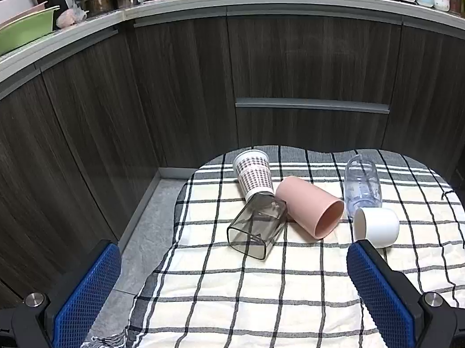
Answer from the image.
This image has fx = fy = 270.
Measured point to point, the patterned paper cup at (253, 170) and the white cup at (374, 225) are 23cm apart.
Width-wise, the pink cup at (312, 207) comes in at 7cm.
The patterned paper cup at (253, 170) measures 6cm across.
